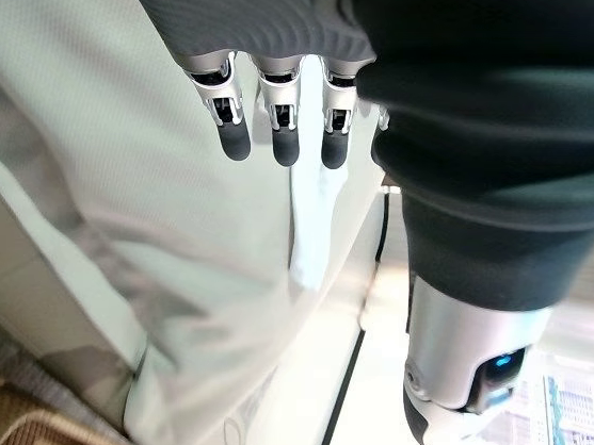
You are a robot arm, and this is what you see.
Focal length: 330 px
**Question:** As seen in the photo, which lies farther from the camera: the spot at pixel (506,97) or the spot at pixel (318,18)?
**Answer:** spot at pixel (318,18)

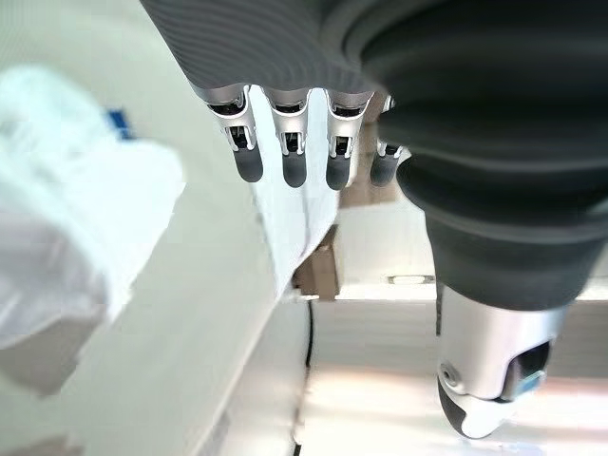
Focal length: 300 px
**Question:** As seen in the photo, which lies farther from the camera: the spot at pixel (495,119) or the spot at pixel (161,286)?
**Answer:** spot at pixel (161,286)

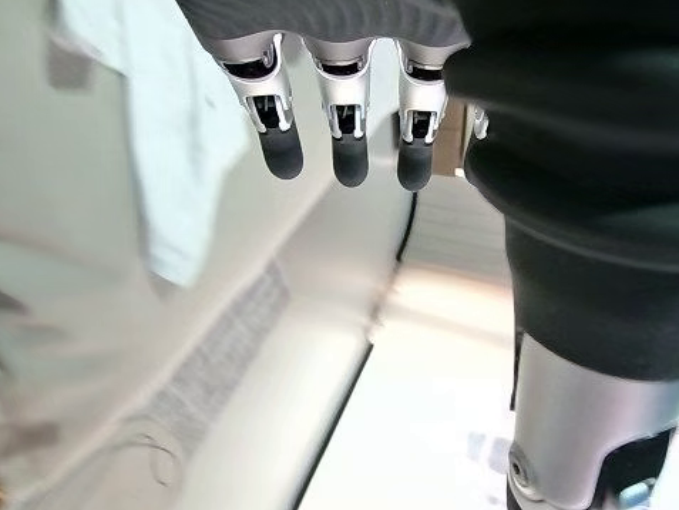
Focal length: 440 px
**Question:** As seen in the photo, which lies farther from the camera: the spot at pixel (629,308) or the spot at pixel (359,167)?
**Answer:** spot at pixel (359,167)

